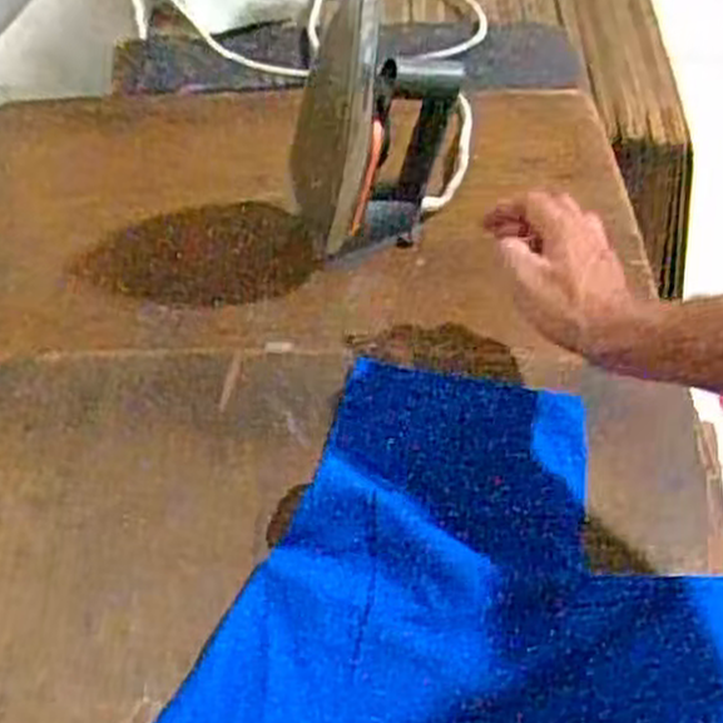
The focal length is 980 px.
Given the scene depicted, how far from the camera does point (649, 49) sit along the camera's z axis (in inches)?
41.48

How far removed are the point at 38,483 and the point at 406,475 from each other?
25.3cm

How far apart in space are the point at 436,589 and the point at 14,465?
1.014 feet

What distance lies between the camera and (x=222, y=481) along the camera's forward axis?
684mm

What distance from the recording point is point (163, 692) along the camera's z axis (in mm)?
593

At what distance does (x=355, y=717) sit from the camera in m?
0.586

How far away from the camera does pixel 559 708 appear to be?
0.577 metres

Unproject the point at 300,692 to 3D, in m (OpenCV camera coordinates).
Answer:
(-0.037, 0.204, 0.596)

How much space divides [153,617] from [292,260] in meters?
0.310

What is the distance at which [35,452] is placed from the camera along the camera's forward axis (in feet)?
2.328

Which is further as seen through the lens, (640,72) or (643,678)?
(640,72)

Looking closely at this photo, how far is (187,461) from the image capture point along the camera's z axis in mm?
695

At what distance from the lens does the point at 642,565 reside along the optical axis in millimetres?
622

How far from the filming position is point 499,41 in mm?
996

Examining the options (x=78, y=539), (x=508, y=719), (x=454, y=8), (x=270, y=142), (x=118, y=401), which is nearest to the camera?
(x=508, y=719)

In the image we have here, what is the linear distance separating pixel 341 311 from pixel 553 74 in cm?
39.9

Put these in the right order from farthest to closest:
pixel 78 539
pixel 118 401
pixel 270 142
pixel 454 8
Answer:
1. pixel 454 8
2. pixel 270 142
3. pixel 118 401
4. pixel 78 539

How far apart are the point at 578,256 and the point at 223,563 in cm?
30.2

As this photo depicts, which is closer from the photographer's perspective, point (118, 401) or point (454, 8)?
point (118, 401)

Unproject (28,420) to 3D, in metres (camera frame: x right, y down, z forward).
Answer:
(-0.238, 0.044, 0.730)

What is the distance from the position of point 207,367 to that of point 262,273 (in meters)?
0.098

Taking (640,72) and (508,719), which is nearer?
(508,719)

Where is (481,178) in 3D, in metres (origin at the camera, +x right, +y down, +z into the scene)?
(0.104, -0.155, 0.846)
